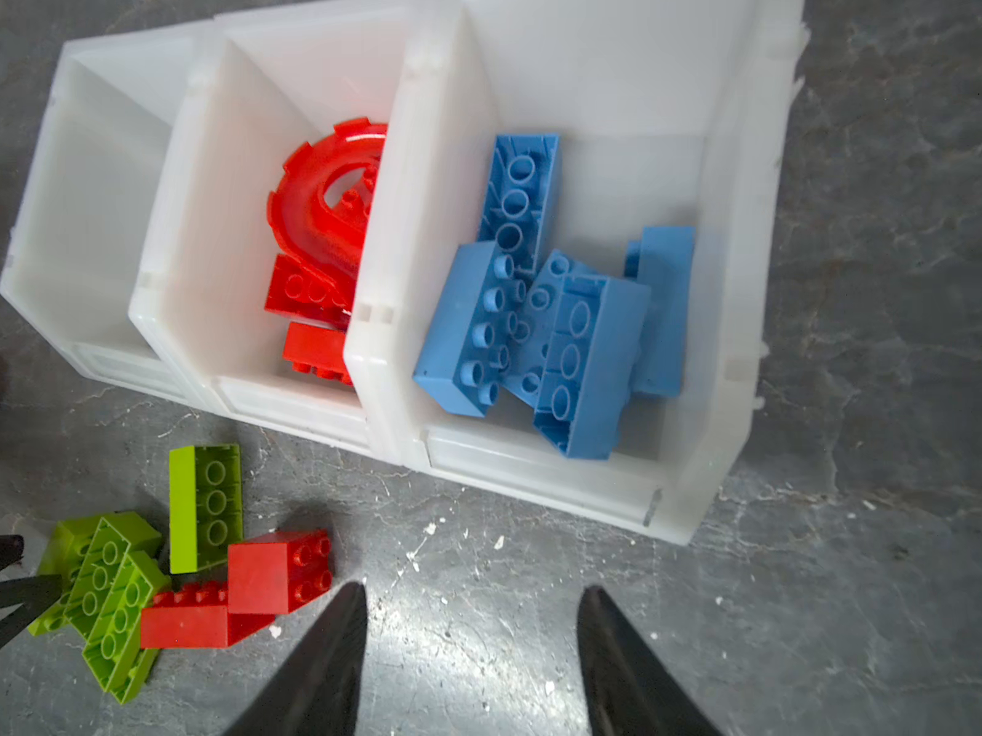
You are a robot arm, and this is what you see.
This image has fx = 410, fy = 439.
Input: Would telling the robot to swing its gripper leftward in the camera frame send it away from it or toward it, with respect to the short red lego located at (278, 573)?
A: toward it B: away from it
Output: A: toward it
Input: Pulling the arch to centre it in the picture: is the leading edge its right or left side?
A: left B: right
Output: B: right
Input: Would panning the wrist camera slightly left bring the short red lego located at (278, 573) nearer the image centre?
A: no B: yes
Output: B: yes
